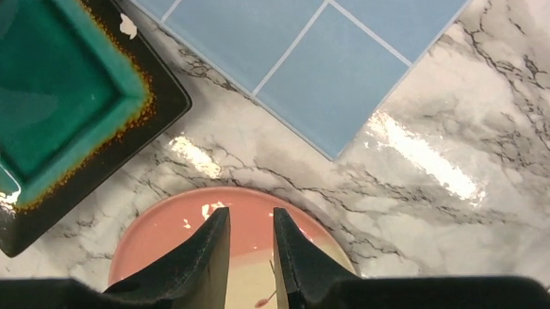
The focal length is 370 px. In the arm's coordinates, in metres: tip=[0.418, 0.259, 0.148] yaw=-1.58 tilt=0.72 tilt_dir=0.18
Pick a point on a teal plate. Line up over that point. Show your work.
Teal plate: pixel (67, 93)
Where the gripper would land: (285, 167)
Error right in the image ~ -0.166 m
Error up in the image ~ 0.055 m
Image right, in the arm's axes = (cos(yaw), sin(yaw)) = (cos(-1.58), sin(-1.58)) = (-0.009, -1.000)
Image up, in the arm's axes = (-sin(yaw), cos(yaw)) = (1.000, -0.009)
Move = error right * image right + error up * image up = -0.166 * (-0.009, -1.000) + 0.055 * (1.000, -0.009) = (0.056, 0.166) m
New position = tip + move = (0.418, 0.259) + (0.056, 0.166) = (0.474, 0.425) m
Length of the move = sqrt(0.056**2 + 0.166**2) = 0.175 m
Lined up before the move (within 0.02 m)? 0.175 >= 0.02, so no
